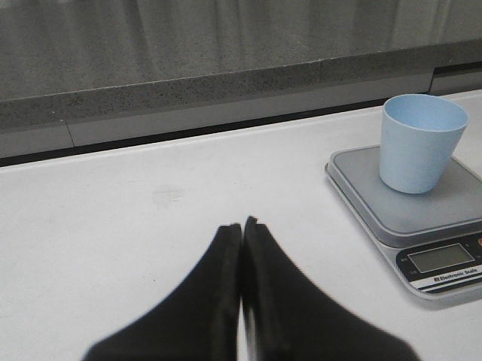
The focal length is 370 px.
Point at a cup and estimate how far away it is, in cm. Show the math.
Location: (409, 156)
Edges: (418, 192), (427, 95)
Apparent size = sqrt((427 - 418)^2 + (192 - 95)^2) = 97 px
Real size ≈ 10.1 cm
Distance from the camera = focal length * real size / apparent size = 370 * 10.1 / 97 = 38.5 cm
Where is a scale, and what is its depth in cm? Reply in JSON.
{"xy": [427, 233], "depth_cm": 34.8}
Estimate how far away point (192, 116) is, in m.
0.567
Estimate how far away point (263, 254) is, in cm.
9.6
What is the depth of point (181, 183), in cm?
47.7
